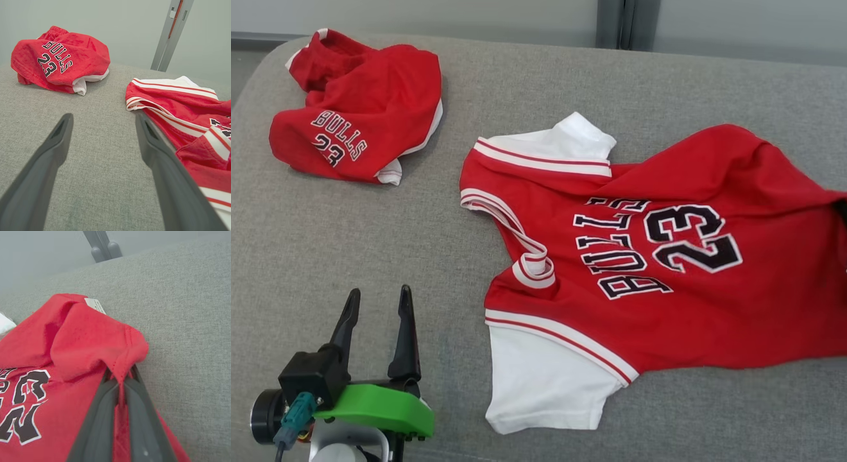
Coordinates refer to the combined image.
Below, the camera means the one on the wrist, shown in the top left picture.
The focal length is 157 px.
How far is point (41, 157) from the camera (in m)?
0.07
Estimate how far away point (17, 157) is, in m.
0.19
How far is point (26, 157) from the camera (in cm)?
18.9
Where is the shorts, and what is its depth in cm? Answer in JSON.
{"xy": [61, 60], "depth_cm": 27.3}
